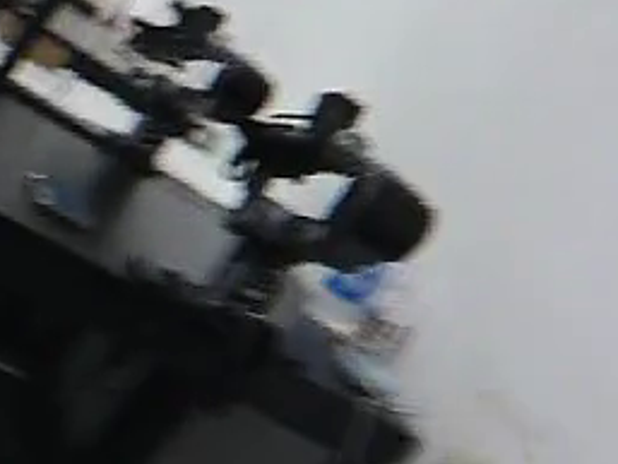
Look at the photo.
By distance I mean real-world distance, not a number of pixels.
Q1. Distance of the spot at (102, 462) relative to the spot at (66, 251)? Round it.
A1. 0.6 m

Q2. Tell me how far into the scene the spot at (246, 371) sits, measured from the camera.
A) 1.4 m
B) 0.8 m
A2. A

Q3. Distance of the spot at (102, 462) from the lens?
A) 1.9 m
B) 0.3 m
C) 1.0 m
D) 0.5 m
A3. A

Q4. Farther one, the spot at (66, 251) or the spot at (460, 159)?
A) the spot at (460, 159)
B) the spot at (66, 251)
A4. A

